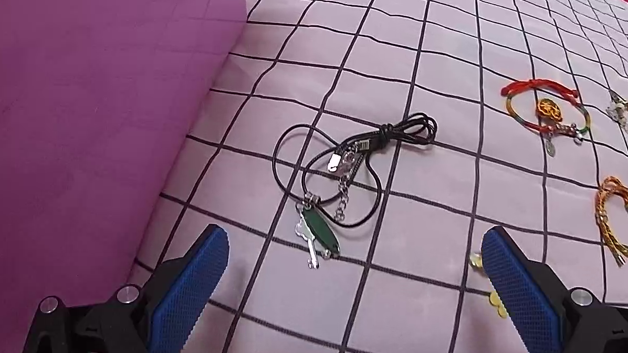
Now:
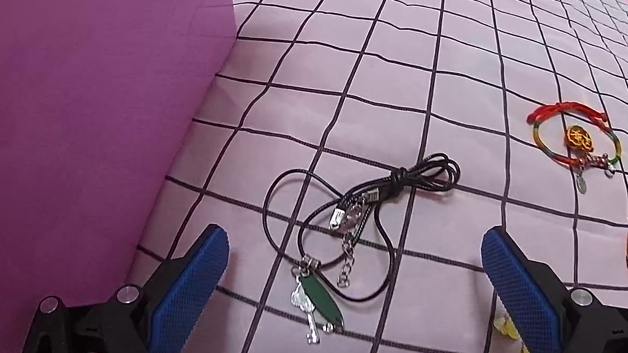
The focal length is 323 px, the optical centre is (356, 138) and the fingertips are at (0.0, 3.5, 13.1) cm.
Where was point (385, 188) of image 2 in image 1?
[374, 140]
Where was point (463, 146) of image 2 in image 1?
[442, 111]
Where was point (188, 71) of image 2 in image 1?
[203, 49]
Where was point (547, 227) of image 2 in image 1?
[518, 182]
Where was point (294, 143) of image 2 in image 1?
[298, 105]
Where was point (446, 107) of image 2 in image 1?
[428, 80]
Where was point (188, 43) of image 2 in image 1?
[202, 25]
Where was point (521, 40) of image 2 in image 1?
[501, 27]
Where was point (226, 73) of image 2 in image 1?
[238, 51]
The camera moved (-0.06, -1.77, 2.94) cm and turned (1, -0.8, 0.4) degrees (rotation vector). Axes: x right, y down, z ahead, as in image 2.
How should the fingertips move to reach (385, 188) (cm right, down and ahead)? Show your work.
Same point in image 1: (374, 140)
Lens distortion: small
With the camera's turn undone = (374, 140) rotated by (-1, 0.8, -0.4) degrees = (379, 146)
Shift in y = 146 - 188 = -42 px
Pixels from centre = 146 - 138 = 8 px
Depth = (focal length · move down - pixels from centre · move ahead) / shift = (323 · (-1.77) - 8 · 2.94) / (-42) = (-571.71 - 23.52) / (-42) = -595.23 / (-42) = 14.2 cm
Right of the camera = (x - centre x) · depth / focal length = (385 - 356) · 14.2 / 323 = 1.3 cm
Down from the camera = (y - centre y) · depth / focal length = (188 - 138) · 14.2 / 323 = 2.2 cm
Offset = (right, down, depth) - fingertips = (1.3, 2.2, 14.2) - (0.0, 3.5, 13.1) = (1.3, -1.3, 1.1) cm
Would closing now pinch that exact spot? maybe
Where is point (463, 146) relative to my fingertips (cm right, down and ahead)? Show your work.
Same point in image 1: (442, 111)
Lens distortion: small
With the camera's turn undone = (442, 111) rotated by (-1, 0.8, -0.4) degrees = (447, 116)
Shift in y = 116 - 146 = -30 px
Pixels from centre = 116 - 138 = -22 px
Depth = (focal length · move down - pixels from centre · move ahead) / shift = (323 · (-1.77) - (-22) · 2.94) / (-30) = (-571.71 - (-64.68)) / (-30) = -507.03 / (-30) = 16.9 cm
Right of the camera ≈ 5.8 cm
Down from the camera ≈ 0.4 cm
Offset = (right, down, depth) - fingertips = (5.8, 0.4, 16.9) - (0.0, 3.5, 13.1) = (5.8, -3.1, 3.8) cm
Would closing now pinch that exact spot? no
